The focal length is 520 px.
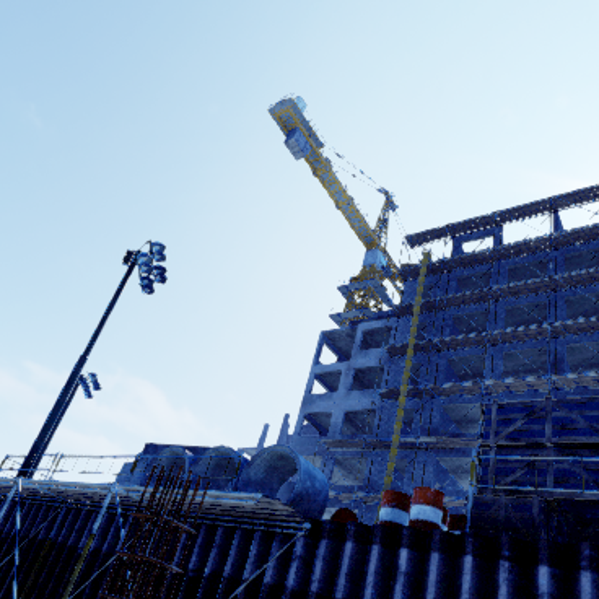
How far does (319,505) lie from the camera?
10850 millimetres

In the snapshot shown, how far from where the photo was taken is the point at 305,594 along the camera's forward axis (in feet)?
27.5

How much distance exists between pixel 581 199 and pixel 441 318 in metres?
13.4

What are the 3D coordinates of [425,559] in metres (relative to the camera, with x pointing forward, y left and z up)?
(7.72, -1.95, -4.05)

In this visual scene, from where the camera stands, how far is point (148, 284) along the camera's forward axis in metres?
23.8

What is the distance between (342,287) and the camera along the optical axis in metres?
67.2

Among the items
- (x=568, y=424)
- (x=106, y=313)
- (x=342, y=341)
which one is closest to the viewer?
(x=568, y=424)

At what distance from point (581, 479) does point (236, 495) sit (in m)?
5.47

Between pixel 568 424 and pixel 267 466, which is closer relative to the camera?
pixel 568 424

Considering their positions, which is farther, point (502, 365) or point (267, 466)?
point (502, 365)

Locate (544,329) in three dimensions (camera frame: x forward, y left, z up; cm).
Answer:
(3505, -1624, -225)

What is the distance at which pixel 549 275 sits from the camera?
3686cm

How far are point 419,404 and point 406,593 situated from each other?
31531 millimetres

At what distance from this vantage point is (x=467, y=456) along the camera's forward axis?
33.4 m

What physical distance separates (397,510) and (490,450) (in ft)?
6.60

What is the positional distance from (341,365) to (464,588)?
37826 millimetres

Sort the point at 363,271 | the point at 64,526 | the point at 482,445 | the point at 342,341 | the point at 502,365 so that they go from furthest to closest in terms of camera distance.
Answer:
the point at 363,271, the point at 342,341, the point at 502,365, the point at 64,526, the point at 482,445

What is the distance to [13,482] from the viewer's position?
13340mm

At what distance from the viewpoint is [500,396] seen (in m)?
34.9

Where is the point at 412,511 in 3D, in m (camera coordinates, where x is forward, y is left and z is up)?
(8.91, -2.00, -3.80)

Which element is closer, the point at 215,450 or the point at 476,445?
the point at 215,450

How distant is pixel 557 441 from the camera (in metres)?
8.58

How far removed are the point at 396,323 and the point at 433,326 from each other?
516 centimetres
